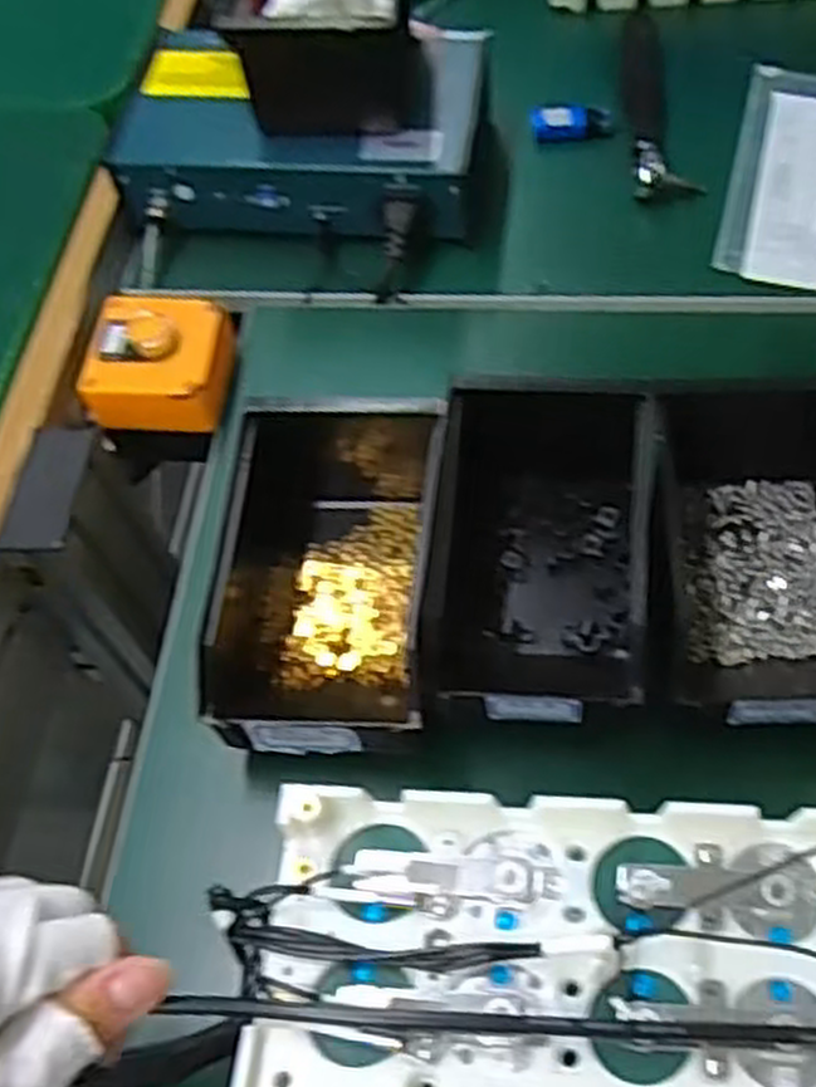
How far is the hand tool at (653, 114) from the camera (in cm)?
74.8
